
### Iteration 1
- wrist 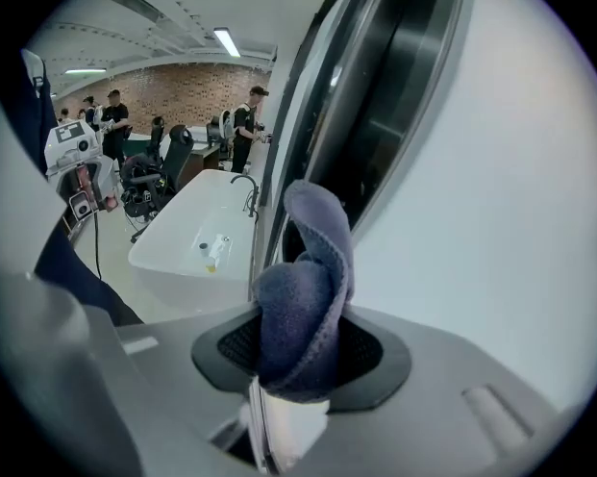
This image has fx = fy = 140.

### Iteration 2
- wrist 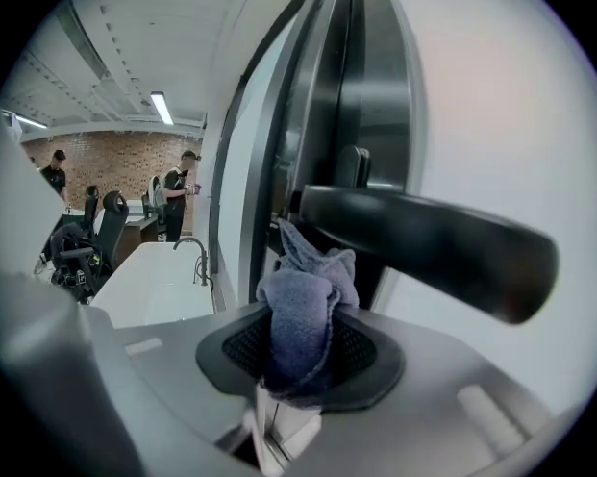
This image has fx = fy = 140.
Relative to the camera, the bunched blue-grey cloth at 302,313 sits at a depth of 8 cm.
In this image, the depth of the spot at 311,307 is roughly 8 cm.
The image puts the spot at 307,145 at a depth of 12 cm.

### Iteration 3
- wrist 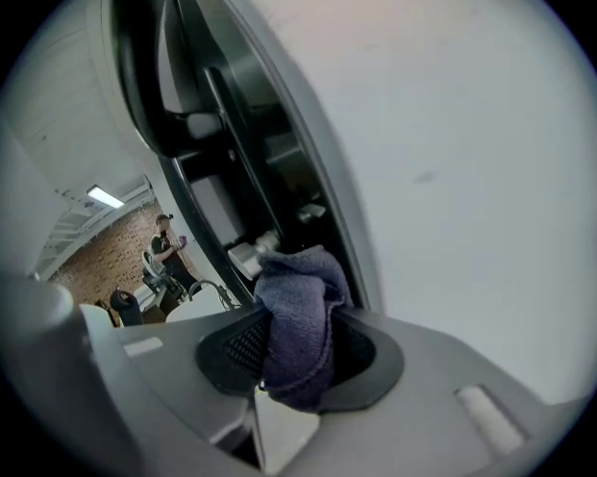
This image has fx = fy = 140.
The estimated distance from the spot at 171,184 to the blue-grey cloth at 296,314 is 16 cm.
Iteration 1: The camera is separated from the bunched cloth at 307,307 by 8 cm.
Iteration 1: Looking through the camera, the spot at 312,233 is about 10 cm away.
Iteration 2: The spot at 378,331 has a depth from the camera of 6 cm.
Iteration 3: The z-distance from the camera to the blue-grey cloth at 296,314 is 8 cm.
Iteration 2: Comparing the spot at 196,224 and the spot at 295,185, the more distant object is the spot at 196,224.
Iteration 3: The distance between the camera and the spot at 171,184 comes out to 11 cm.
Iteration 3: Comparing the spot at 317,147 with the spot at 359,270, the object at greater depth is the spot at 359,270.
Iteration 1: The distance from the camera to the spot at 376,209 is 12 cm.
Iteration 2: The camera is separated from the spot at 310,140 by 11 cm.
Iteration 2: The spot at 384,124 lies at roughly 8 cm from the camera.
